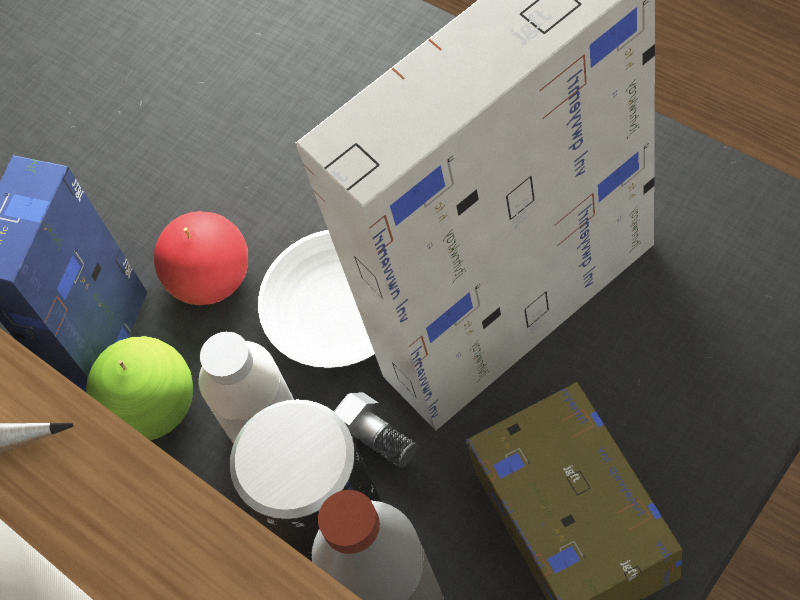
the box at (61,270) depth estimate	36.6 inches
camera range gap pixel (165,275) over the can at (296,468)	5.9 inches
camera depth of the bottle at (238,380)	35.5 inches
the bolt at (375,429) z distance from camera	37.5 inches
pixel (718,91) vs pixel (505,5) closest	pixel (505,5)
pixel (703,100) z distance from camera	70.4 inches
measured depth of pixel (143,370)	37.6 inches
foreground pick, pixel (125,209) vs pixel (222,420)	pixel (222,420)
